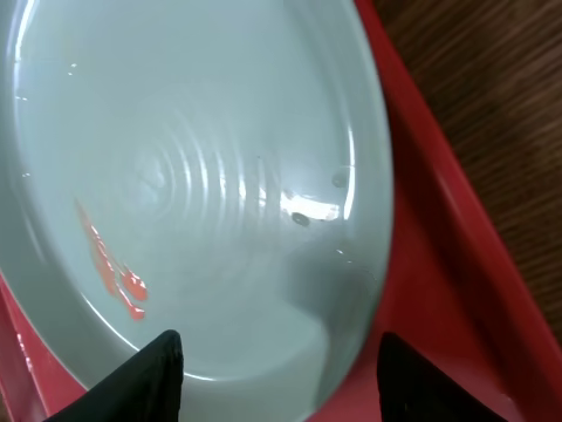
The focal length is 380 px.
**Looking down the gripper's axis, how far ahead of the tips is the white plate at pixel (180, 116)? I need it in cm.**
around 5.4 centimetres

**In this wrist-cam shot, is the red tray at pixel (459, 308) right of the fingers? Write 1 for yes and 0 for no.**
1

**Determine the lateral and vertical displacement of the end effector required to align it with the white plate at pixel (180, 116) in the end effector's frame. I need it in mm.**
left: 33 millimetres, up: 47 millimetres

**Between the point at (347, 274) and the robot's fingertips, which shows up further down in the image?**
the robot's fingertips

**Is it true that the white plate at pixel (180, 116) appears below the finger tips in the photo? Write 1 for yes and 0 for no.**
0

